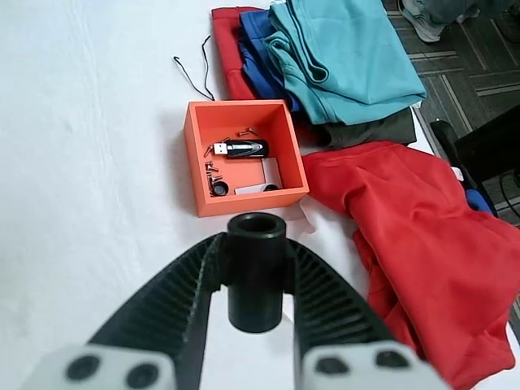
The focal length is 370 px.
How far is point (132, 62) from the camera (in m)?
0.390
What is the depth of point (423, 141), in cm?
47.4
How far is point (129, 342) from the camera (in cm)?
8.4
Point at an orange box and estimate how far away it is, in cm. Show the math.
Pixel: (212, 121)
Edge pixels: (189, 160), (297, 146)
Apparent span = sqrt((297 - 189)**2 + (160 - 146)**2) = 109 px
Physical span ~ 10.7 cm
Depth = focal length * physical span / apparent span = 370 * 10.7 / 109 = 36.3 cm
